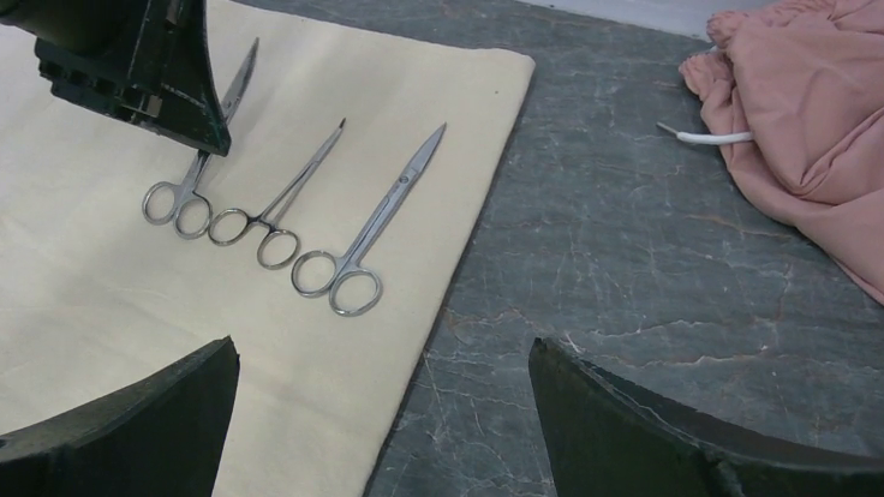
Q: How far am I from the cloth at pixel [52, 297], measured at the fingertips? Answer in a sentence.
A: Measured from the fingertips, the cloth at pixel [52, 297] is 9.9 in away.
